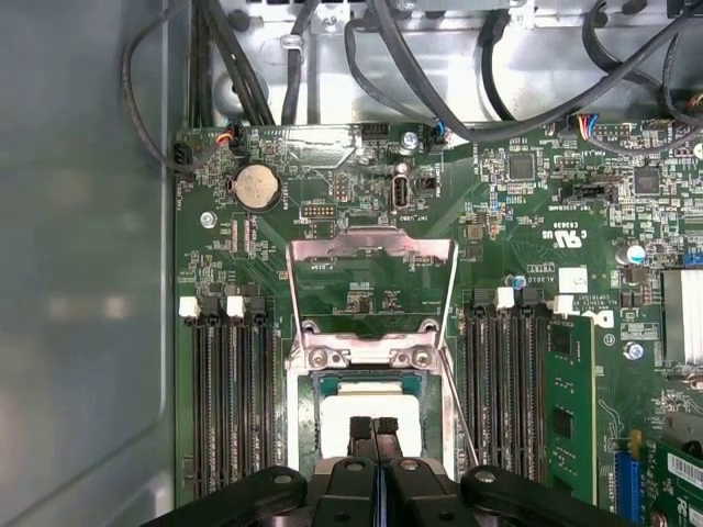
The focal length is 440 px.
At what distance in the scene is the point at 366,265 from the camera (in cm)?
20.1

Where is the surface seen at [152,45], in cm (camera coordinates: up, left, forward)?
(9.6, 8.5, 18.6)

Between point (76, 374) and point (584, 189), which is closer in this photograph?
point (76, 374)

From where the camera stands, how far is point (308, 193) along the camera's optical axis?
0.203 meters

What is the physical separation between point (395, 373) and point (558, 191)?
0.369 feet

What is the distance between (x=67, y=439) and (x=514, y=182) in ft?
0.654

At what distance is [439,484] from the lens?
0.103 meters

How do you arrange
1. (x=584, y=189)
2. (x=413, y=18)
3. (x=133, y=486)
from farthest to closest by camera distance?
(x=413, y=18), (x=584, y=189), (x=133, y=486)

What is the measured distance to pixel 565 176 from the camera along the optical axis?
201 millimetres

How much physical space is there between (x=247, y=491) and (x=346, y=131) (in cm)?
15.7

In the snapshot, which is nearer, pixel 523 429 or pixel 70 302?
pixel 70 302

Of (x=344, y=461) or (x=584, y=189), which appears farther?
(x=584, y=189)

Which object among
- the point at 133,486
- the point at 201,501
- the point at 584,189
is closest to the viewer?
the point at 201,501

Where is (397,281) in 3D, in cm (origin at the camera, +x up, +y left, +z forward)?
(-0.6, -2.2, 20.1)

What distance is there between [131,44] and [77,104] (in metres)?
0.045

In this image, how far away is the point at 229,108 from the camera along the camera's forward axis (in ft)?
0.725

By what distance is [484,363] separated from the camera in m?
0.196

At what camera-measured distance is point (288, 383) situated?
0.198 metres

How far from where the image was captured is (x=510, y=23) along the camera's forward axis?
0.215 m

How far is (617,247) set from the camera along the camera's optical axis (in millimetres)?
199

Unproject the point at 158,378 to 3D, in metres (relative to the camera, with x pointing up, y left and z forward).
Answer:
(-0.048, 0.084, 0.191)

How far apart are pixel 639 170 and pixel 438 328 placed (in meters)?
0.119

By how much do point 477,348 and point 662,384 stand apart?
0.285 feet
